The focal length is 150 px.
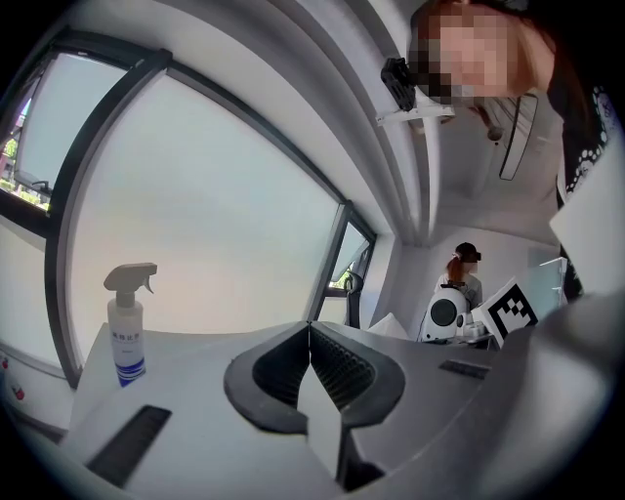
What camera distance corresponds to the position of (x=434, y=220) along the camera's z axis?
4.547ft

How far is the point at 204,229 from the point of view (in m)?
0.630

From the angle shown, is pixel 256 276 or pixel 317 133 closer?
pixel 317 133

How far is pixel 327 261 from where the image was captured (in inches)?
50.85

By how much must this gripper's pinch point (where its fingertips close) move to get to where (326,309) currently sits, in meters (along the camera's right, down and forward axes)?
(0.160, 0.560, 1.367)

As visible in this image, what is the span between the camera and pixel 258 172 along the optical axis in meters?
0.775

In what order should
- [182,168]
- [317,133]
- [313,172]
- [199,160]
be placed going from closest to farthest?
[182,168] < [199,160] < [317,133] < [313,172]

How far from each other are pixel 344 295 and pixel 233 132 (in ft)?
5.356

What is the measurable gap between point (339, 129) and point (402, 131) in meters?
0.381

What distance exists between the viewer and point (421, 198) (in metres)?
1.208

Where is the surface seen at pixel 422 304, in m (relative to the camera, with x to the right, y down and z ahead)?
(1.906, 0.915, 2.081)

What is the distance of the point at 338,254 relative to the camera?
132.1 cm

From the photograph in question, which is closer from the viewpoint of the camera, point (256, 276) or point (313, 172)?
point (256, 276)

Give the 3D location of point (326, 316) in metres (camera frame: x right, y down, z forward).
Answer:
(0.174, 0.719, 1.511)

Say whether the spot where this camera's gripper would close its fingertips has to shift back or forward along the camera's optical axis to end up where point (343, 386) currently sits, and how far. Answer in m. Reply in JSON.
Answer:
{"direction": "back", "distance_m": 0.048}

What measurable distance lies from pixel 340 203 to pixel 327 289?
80.9 cm

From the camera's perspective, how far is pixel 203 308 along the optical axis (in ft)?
2.187

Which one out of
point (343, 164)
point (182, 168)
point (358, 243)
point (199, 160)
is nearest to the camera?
point (182, 168)

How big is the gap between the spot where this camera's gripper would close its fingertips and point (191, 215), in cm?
76.4

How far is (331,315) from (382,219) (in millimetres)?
1206

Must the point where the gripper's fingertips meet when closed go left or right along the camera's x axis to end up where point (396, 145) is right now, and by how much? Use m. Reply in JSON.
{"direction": "right", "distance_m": 0.544}

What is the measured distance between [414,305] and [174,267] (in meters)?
3.050

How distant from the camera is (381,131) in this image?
2.360ft

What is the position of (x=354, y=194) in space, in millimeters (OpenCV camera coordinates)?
(376, -485, 1203)

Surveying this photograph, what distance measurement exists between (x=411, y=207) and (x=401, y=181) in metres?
0.389

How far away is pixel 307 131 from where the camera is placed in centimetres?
67.7

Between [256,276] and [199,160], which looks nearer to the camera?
[199,160]
